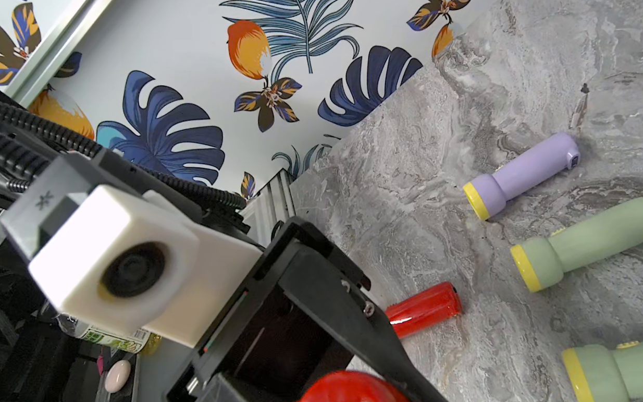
3D dist the spot at pixel (33, 3) to the spot at pixel (188, 110) - 9 inches
the spot at pixel (606, 370) z-depth - 9 inches
depth reading for the spot at pixel (262, 265) - 7 inches
the spot at pixel (408, 12) distance from viewpoint - 25 inches
